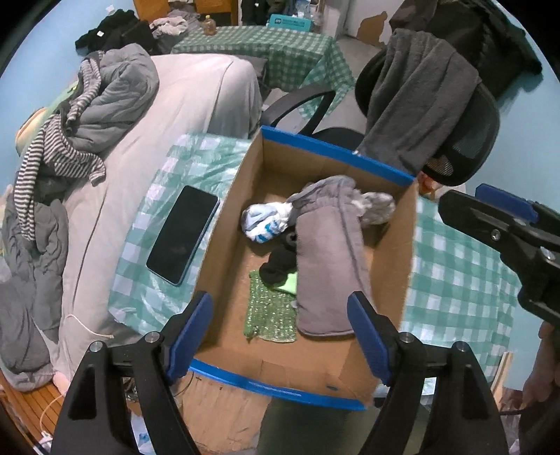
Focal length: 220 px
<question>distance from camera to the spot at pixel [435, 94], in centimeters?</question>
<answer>37.0 cm</answer>
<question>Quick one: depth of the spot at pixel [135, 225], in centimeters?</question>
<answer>31.8 cm</answer>
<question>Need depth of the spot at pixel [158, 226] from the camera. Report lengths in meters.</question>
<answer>0.324 m</answer>
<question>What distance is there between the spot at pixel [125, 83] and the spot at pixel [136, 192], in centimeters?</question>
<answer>47.0 cm</answer>
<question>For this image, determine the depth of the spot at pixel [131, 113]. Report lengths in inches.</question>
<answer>24.9 in</answer>
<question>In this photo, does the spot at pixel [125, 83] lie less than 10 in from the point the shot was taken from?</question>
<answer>No</answer>
